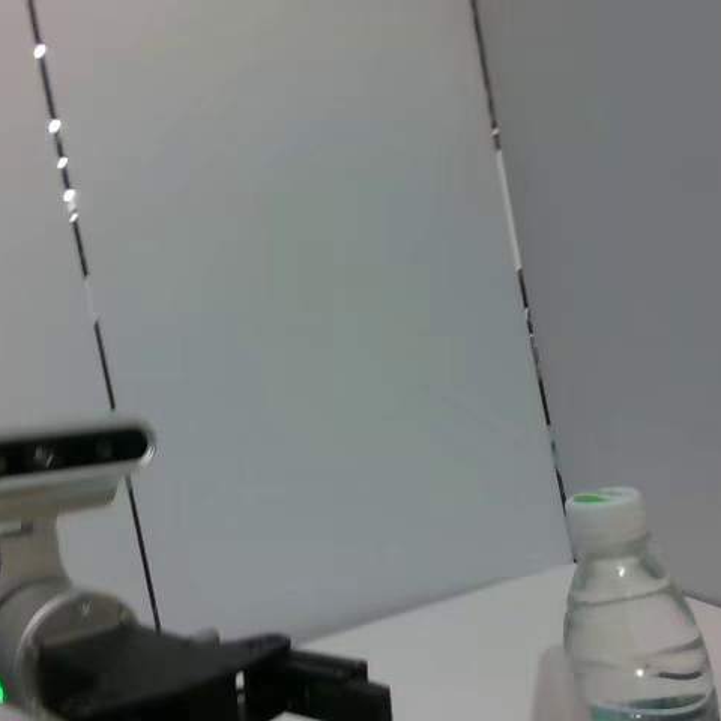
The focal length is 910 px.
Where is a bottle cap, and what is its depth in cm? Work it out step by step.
Location: (606, 517)
Edges: (569, 525), (644, 509)
Size in pixels = √((644 - 569)² + (525 - 509)²) = 77 px
True size ≈ 3.1 cm
Distance = focal length × true size / size in pixels = 910 × 3.1 / 77 = 36.6 cm
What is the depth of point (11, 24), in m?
0.780
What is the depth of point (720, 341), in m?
0.660
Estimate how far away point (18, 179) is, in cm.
78.3
